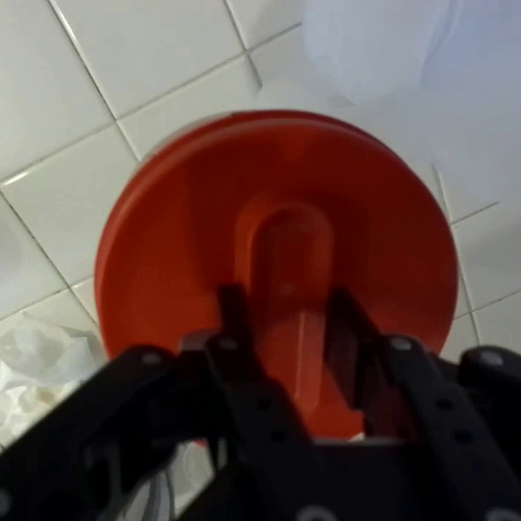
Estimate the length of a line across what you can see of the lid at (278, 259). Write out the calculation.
True size ≈ 11.7 cm
Edge pixels: (119, 198), (449, 325)
Size in the image = √((449 − 119)² + (325 − 198)²) = 354 px
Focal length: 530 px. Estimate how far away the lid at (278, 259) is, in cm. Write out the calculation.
Distance = focal length × true size ÷ size in the image = 530 × 11.7 ÷ 354 = 17.5 cm
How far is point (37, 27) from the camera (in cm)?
37.7
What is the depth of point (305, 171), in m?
0.158
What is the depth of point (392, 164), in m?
0.159
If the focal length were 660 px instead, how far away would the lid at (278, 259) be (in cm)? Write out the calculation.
Distance = focal length × true size ÷ size in the image = 660 × 11.7 ÷ 354 = 21.8 cm
